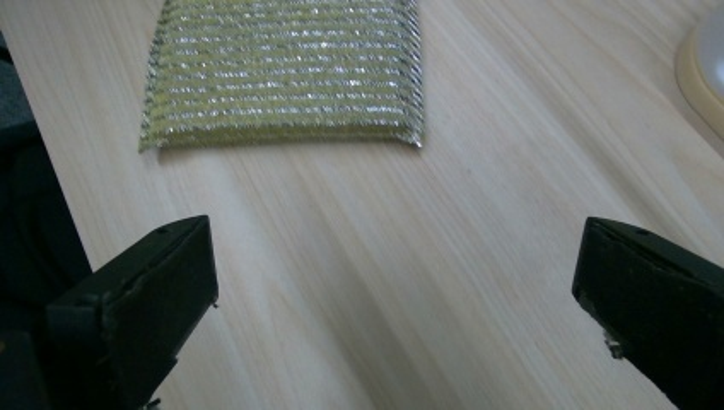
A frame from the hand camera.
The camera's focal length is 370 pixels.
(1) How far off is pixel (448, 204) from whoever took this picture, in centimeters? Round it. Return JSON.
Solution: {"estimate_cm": 16}
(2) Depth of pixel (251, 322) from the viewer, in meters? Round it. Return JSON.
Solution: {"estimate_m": 0.15}
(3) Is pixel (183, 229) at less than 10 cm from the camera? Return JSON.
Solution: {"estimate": true}
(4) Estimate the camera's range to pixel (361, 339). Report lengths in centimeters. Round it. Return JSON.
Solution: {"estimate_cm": 15}
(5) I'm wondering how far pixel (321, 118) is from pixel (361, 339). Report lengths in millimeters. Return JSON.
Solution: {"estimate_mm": 99}
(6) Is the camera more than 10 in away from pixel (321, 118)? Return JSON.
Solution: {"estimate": false}
